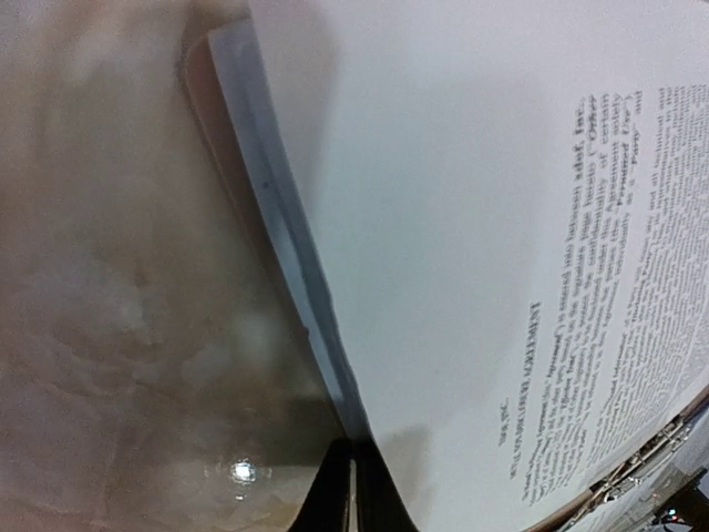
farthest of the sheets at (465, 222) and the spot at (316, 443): the spot at (316, 443)
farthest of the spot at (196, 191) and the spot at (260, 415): the spot at (260, 415)
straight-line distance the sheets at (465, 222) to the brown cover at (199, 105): 52 millimetres
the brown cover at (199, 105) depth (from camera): 56 millimetres
